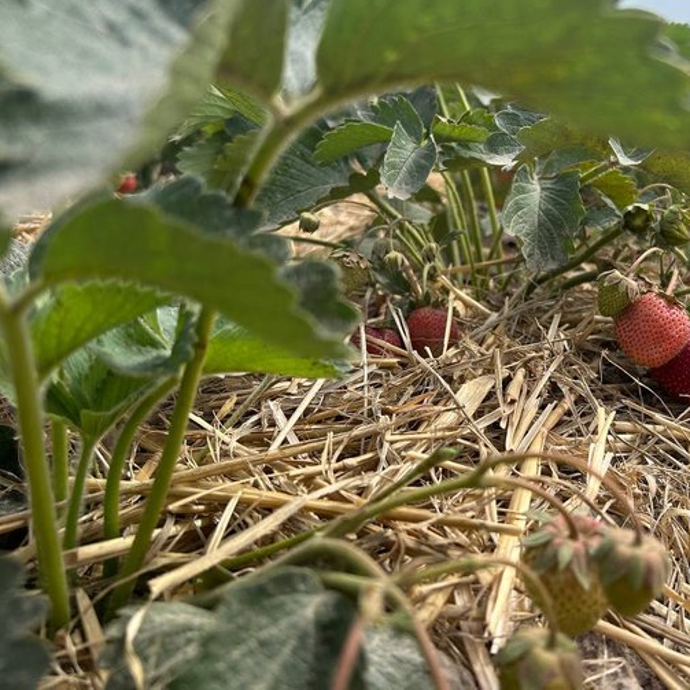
<question>I'm curious how wide the plant stem near (165, 462) is. Answer in a sentence.</question>
<answer>From the image, the width of the plant stem near (165, 462) is estimated at 0.4 centimetres.</answer>
<question>The green strawberry leaf near (498, 30) and the plant stem near (165, 462): which of them is farther from the lens? Answer in a sentence.</question>
<answer>Given the green strawberry leaf near (498, 30) and the plant stem near (165, 462), the farther one from the lens is the plant stem.</answer>
